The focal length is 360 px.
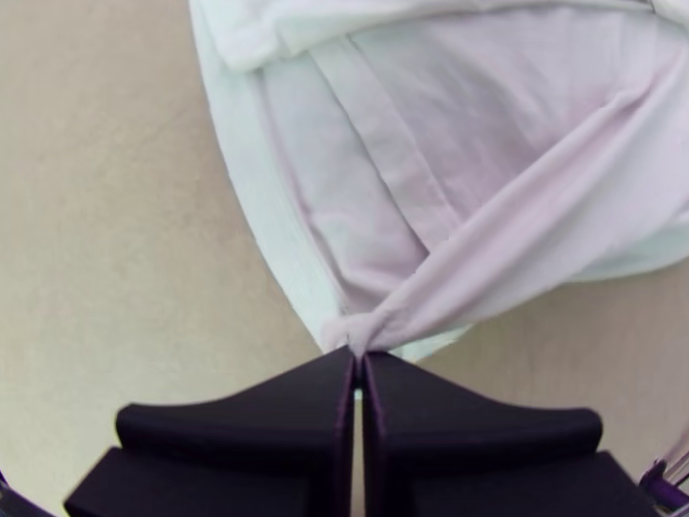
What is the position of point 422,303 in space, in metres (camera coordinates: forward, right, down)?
(0.138, 0.030, 0.017)

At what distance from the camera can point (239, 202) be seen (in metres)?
0.147

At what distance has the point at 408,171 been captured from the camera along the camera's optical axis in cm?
15.1

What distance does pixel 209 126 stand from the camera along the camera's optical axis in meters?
0.143

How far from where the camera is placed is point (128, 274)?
0.468ft

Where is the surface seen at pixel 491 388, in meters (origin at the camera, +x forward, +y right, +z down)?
(0.170, 0.078, 0.069)

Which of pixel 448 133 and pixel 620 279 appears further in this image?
pixel 620 279

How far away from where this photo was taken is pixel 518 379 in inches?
6.78

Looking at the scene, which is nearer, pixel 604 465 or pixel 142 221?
pixel 604 465

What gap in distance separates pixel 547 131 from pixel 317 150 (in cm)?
12.0

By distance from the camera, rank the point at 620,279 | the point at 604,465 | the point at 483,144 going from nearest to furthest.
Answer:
1. the point at 604,465
2. the point at 483,144
3. the point at 620,279

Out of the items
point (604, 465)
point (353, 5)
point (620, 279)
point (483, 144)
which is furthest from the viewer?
point (620, 279)

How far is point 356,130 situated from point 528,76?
4.04 inches

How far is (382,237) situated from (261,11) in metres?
0.120

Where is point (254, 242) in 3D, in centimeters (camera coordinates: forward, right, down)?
(14.9, -3.8, -0.7)

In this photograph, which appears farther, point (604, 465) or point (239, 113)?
point (239, 113)

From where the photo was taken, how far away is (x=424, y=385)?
0.067 metres

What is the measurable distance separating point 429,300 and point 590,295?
118 millimetres

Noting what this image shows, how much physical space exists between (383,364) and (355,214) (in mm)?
79

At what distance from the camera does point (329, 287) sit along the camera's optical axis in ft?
0.495

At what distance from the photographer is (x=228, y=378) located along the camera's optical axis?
0.498 feet

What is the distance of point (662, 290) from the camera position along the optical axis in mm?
188

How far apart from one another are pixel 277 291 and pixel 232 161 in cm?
5.9
